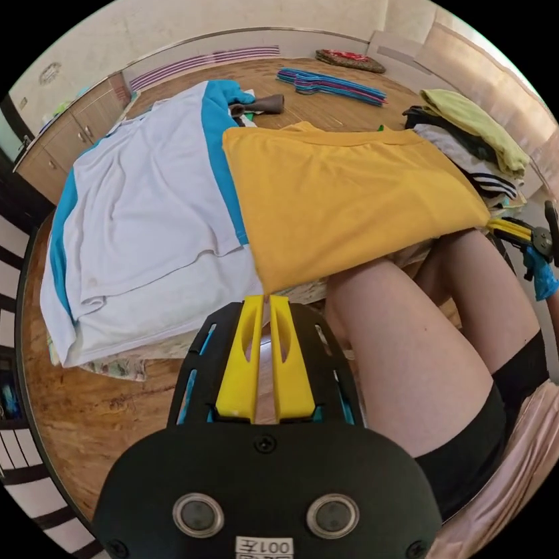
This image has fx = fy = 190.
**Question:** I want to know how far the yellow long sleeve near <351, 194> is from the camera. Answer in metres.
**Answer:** About 0.22 m

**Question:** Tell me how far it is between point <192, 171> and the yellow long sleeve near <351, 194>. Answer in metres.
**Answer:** About 0.24 m

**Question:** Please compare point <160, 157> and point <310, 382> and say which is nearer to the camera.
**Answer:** Point <310, 382>

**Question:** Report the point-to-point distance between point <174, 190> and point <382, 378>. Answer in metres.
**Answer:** About 0.37 m

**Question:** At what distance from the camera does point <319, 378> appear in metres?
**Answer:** About 0.07 m

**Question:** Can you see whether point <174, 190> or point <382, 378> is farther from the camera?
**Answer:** Point <174, 190>

